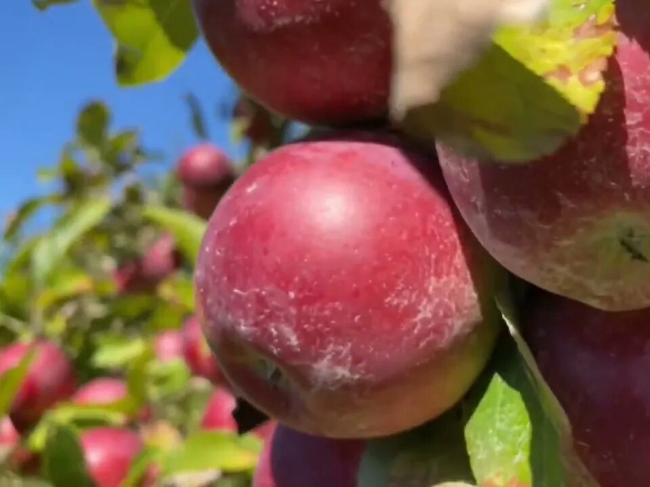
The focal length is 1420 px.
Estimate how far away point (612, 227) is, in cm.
28.8
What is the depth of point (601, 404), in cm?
31.9
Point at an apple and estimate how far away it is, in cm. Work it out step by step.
Location: (346, 289)
Edges: (257, 162), (437, 414)
Span in pixels = sqrt((437 - 257)**2 + (414 - 162)**2) = 310 px
Actual span ~ 7.2 cm
Distance from the camera = focal length * actual span / span in pixels = 1420 * 7.2 / 310 = 33.0 cm
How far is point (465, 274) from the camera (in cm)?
33.2
